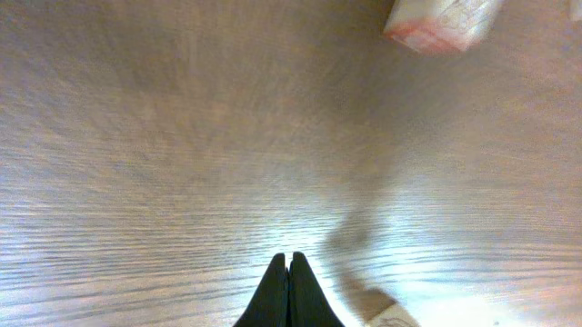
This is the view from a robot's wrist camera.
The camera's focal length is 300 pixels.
Query: What's the camera's distance to the spot at (475, 114)? Measure in inches. Roughly is fine. Leave out the unit.
Result: 7
Query: By what amount is the spot at (364, 214) deeper than the spot at (403, 38)? Measure in inches. Roughly is fine. Leave out the unit.
Result: 1
Query: Ranking the spot at (446, 44) and the spot at (475, 196) by distance from the camera, which comes out farther?
Result: spot at (475, 196)
Query: Estimate the distance between the camera and the spot at (322, 22). Measure in inches. Roughly is fine. Leave out the unit.
Result: 5
Query: What's the z-distance of the spot at (420, 38) from the camera? Measure in inches. Roughly is fine. Leave out the unit.
Result: 6
Query: The spot at (475, 114) to the spot at (403, 38), how far? Measure in inches. Roughly is fine. Leave out the unit.
Result: 3
